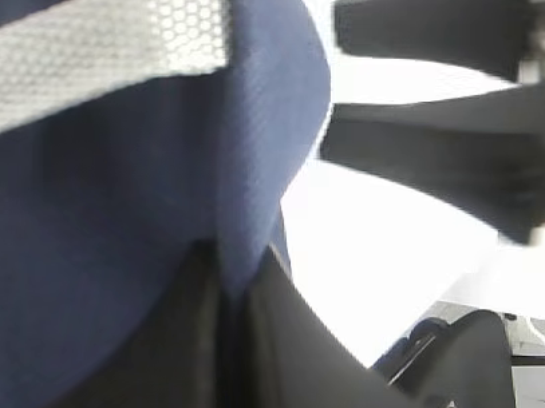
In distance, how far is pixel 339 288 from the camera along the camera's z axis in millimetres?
570

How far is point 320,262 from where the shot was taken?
21.52 inches

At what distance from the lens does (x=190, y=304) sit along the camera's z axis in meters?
0.09

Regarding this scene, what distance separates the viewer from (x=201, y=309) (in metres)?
0.09

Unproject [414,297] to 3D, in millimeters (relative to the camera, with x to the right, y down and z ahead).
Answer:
(139, 91, 675)

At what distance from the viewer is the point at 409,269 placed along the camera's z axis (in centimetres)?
66.3

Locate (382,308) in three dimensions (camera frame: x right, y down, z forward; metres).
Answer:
(0.100, 0.095, 0.627)

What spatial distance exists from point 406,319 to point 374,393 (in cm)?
60.5

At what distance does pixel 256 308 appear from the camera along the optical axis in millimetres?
94

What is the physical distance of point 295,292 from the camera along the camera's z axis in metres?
0.10

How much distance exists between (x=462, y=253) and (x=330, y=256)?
25.9 cm

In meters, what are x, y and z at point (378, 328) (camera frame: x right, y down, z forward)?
(0.095, 0.112, 0.622)

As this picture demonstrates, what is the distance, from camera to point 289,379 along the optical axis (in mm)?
77

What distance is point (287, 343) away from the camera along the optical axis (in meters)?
0.09
